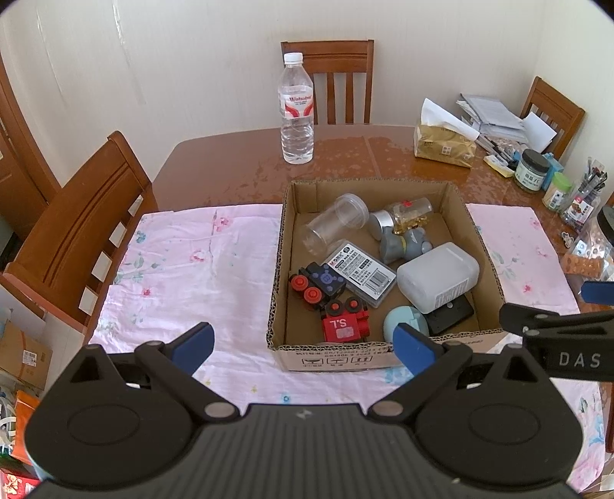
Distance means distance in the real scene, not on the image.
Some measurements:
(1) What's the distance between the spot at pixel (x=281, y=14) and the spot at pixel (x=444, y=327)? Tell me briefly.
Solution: About 122.1 cm.
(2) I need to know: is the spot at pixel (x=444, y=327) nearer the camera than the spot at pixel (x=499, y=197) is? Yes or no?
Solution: yes
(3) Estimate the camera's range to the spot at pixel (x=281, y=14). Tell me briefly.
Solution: 83.8 cm or so.
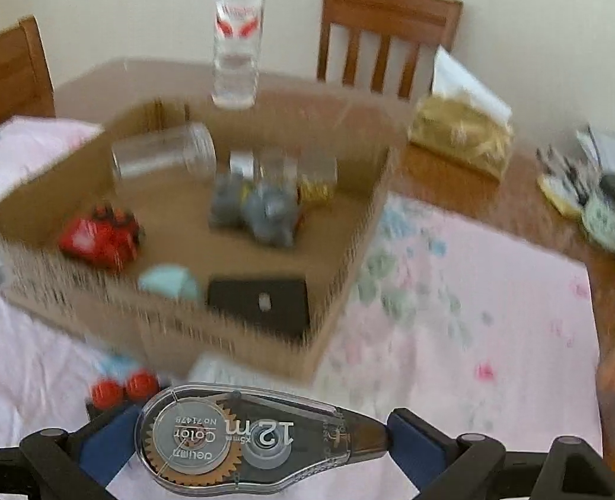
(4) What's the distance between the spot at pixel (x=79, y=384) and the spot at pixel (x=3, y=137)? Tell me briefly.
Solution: About 43.8 cm.
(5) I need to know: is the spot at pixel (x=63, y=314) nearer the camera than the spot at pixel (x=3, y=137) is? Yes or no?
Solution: yes
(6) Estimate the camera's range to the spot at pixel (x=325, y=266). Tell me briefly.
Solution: 33.1 cm or so.
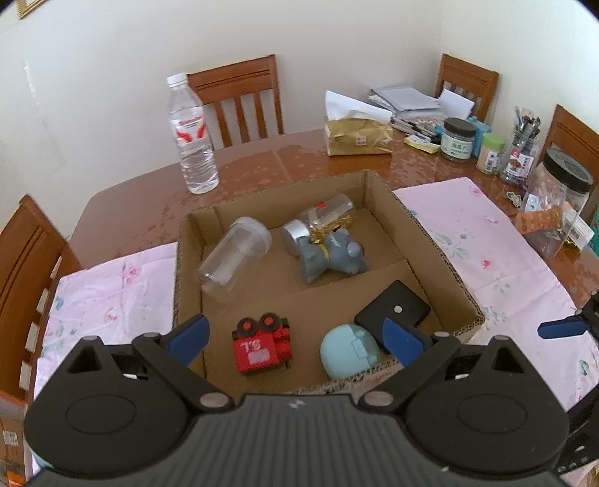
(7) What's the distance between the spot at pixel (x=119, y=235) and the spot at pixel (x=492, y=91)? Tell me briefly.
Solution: About 142.6 cm.
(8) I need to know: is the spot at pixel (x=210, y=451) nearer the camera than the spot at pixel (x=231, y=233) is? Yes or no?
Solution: yes
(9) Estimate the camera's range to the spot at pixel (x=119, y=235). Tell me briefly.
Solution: 43.0 cm or so.
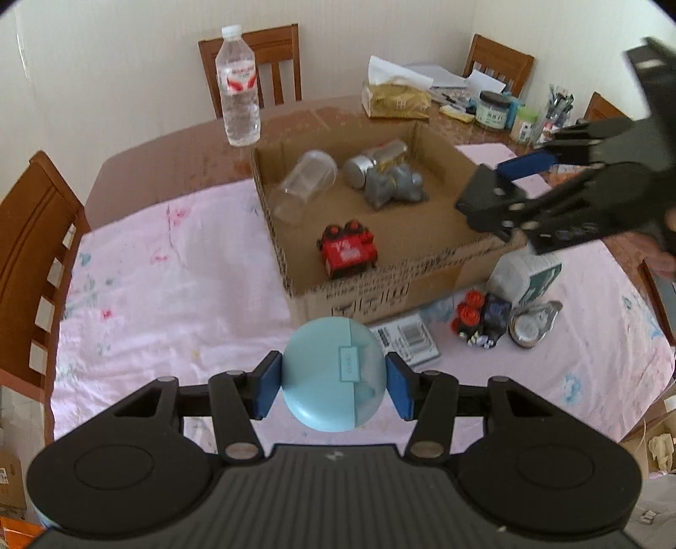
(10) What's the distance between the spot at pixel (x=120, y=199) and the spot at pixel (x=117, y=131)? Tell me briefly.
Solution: About 88.8 cm.
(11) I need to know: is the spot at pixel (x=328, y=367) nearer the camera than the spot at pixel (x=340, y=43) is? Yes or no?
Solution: yes
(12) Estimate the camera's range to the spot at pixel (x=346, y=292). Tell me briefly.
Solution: 22.9 cm or so.
